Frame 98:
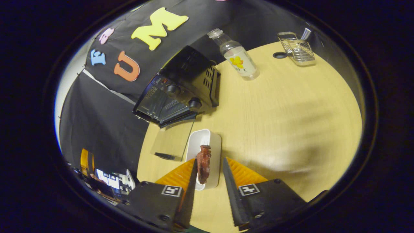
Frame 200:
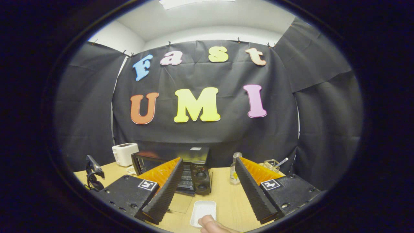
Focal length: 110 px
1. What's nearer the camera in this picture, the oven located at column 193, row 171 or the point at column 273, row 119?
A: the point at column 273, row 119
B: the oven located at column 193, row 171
B
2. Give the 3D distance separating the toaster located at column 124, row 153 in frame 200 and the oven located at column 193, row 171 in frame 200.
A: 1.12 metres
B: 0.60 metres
B
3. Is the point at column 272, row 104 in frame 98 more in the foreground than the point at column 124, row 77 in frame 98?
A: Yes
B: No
A
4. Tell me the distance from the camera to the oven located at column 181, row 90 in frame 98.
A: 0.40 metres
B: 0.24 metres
B
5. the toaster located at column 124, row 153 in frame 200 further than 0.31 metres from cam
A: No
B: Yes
B
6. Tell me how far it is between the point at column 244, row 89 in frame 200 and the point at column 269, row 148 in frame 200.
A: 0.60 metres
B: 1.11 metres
A
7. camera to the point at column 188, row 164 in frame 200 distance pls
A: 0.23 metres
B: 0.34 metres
B
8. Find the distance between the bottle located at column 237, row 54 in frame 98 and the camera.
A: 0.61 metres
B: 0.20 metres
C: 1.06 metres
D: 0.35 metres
B
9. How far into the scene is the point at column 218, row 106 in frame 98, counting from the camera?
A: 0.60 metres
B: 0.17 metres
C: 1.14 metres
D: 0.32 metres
D
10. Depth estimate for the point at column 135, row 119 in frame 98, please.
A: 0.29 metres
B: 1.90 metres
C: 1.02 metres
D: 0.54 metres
C
